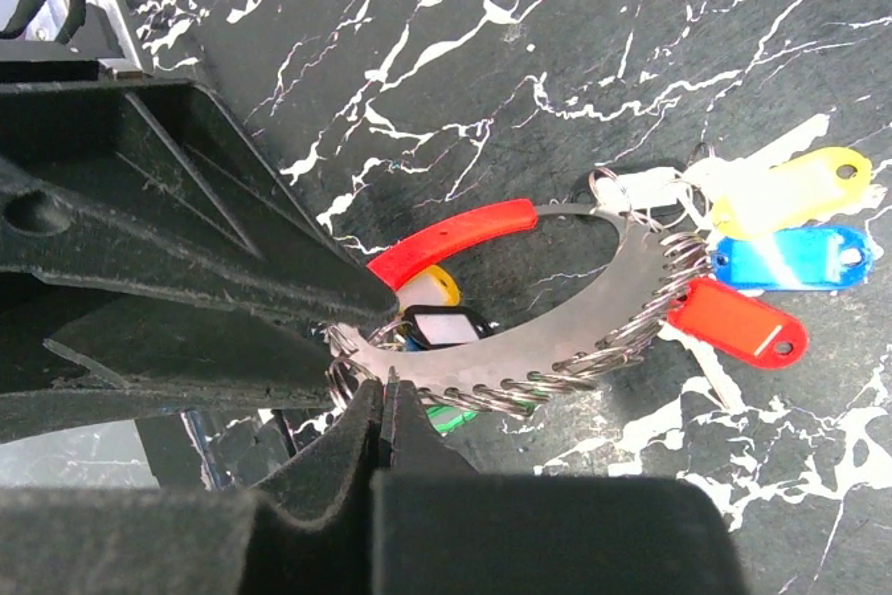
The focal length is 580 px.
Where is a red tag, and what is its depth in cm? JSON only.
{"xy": [732, 321], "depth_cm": 20.2}
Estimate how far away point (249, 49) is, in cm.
32.7
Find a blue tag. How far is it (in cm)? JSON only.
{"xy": [802, 259], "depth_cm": 19.7}
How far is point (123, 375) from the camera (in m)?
0.13
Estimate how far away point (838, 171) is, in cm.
19.3
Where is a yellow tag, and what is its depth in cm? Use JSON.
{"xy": [776, 198], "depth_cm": 20.0}
